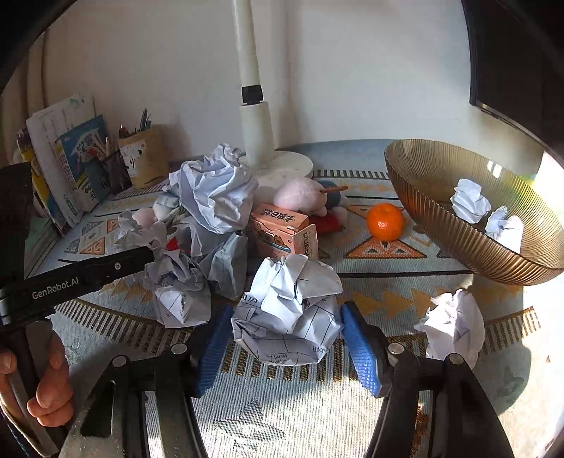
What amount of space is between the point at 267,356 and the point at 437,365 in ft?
0.268

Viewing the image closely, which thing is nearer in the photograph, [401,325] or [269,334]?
[269,334]

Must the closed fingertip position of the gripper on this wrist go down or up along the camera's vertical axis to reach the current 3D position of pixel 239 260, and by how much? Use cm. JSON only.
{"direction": "up", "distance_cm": 2.9}

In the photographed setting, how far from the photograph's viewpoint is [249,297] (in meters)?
0.112

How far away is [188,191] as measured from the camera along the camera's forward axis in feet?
0.459

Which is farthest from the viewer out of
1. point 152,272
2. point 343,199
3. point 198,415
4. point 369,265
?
point 343,199

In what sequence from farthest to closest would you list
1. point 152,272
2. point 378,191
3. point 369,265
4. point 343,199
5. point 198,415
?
1. point 378,191
2. point 343,199
3. point 369,265
4. point 152,272
5. point 198,415

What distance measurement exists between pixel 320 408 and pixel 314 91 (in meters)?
0.429

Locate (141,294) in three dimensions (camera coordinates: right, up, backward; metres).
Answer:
(-0.141, -0.044, -0.178)

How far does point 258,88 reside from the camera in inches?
10.29

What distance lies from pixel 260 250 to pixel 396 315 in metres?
0.120

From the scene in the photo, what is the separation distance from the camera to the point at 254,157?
1.086ft

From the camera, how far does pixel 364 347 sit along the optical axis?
0.254ft

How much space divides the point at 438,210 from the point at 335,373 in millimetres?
131

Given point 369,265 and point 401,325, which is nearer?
point 401,325

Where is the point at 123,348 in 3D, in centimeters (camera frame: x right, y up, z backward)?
(-13.9, -8.6, -13.5)

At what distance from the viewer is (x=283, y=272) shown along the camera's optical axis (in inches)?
4.04

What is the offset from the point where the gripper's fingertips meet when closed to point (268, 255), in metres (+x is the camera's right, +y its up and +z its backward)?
(-0.014, 0.031, -0.046)

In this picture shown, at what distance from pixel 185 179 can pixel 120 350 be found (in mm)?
156

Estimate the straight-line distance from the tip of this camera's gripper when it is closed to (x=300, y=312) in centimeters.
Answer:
3.1

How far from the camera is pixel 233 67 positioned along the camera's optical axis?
11.05 inches

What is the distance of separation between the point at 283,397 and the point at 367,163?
367mm

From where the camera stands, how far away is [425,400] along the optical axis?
0.093 m

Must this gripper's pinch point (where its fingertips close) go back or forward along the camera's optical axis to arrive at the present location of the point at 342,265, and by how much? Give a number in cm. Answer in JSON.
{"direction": "forward", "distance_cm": 5.7}

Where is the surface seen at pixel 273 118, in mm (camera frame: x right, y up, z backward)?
(-21, 244, -352)

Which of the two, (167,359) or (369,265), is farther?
(369,265)

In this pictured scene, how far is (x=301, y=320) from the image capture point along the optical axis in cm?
10.6
